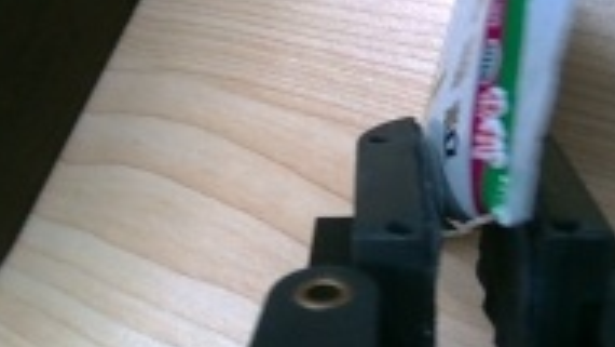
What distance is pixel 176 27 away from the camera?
189 mm

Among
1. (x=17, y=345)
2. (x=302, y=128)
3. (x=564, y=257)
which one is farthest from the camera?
(x=17, y=345)

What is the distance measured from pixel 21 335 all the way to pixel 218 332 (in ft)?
0.196

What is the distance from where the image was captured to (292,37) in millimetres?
168

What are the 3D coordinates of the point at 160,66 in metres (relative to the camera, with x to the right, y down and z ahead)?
(-0.038, -0.028, 0.188)

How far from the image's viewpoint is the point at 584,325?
74 millimetres

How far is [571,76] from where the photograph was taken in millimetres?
129

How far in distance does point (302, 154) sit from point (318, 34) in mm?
30

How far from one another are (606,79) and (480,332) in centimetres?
5.2

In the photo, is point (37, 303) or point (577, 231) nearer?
point (577, 231)

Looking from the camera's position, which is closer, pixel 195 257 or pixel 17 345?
pixel 195 257

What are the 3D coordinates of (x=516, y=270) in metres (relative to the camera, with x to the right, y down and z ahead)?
(0.024, 0.011, 0.078)

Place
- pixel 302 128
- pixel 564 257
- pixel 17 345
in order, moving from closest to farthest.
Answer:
1. pixel 564 257
2. pixel 302 128
3. pixel 17 345

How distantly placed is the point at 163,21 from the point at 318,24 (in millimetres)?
50

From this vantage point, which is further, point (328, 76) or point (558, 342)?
point (328, 76)

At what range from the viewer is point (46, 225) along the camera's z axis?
0.192m

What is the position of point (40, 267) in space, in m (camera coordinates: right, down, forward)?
(-0.066, 0.023, 0.188)

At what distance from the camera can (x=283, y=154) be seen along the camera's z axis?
0.159 metres

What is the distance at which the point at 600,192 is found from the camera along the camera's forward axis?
121 millimetres

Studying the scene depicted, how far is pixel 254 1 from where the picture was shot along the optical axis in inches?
7.00

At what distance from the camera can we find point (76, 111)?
0.196 m

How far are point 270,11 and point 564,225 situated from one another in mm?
115

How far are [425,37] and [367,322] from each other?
95mm
